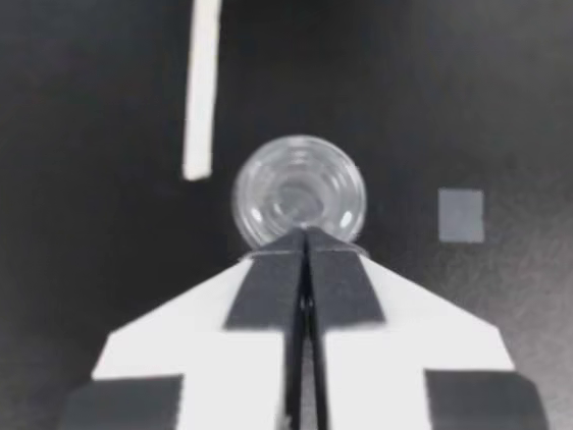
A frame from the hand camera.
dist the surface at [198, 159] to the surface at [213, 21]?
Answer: 5.8 centimetres
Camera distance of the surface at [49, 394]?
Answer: 23.8 centimetres
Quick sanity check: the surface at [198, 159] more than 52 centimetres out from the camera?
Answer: No
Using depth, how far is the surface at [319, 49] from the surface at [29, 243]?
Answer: 13.6 centimetres
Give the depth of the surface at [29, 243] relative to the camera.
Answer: 24.6 centimetres
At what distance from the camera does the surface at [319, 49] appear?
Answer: 26.7 centimetres
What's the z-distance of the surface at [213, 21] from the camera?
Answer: 26.5 centimetres
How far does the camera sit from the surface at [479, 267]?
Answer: 25.8 centimetres
